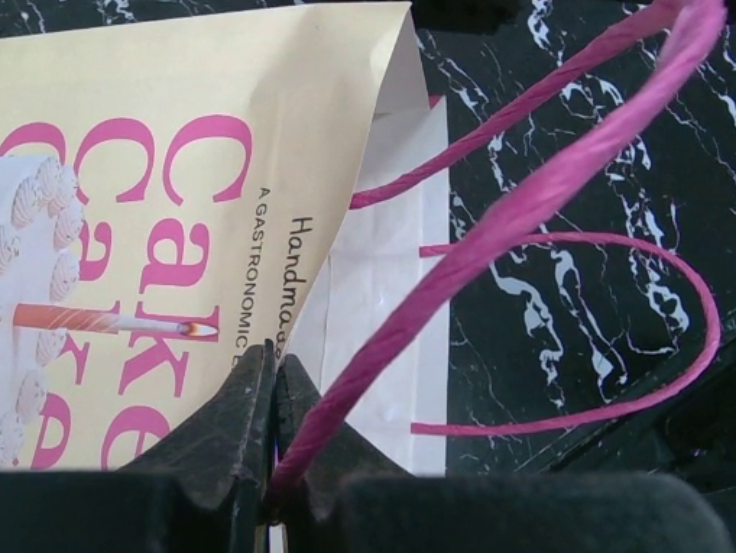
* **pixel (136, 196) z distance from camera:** 16.8 cm
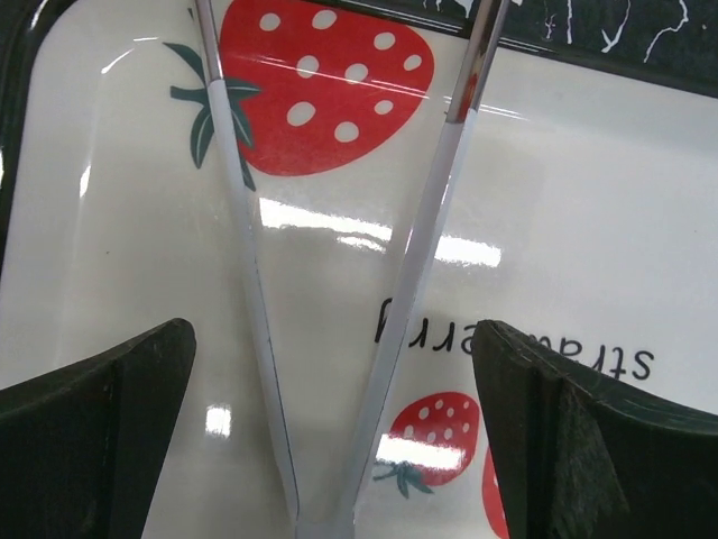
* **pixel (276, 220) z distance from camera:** 16.5 cm
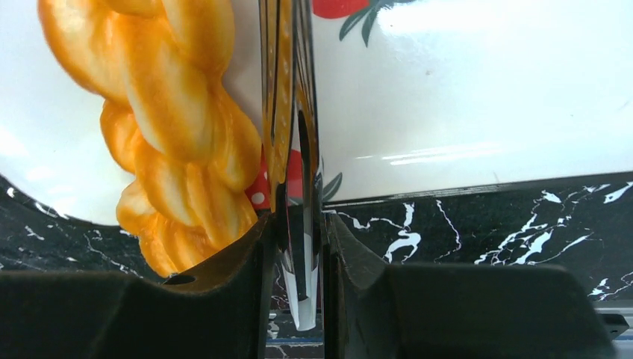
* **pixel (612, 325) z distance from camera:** 28.5 cm
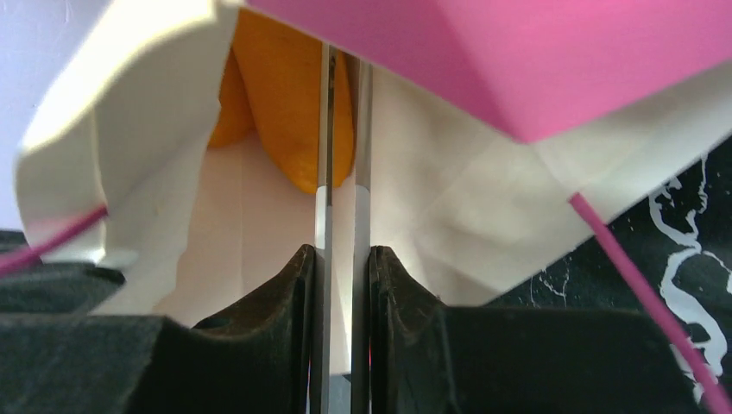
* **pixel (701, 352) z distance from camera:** 16.4 cm
